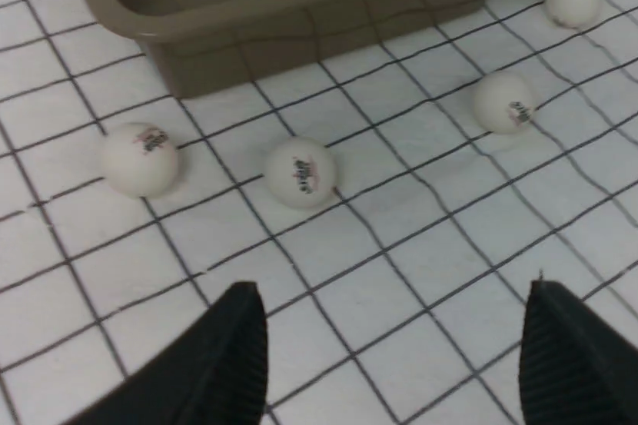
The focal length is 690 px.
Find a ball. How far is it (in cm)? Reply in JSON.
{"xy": [137, 154], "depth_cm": 36.1}
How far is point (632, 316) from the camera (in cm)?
38.4
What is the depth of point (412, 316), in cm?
36.5
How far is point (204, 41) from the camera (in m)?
0.377
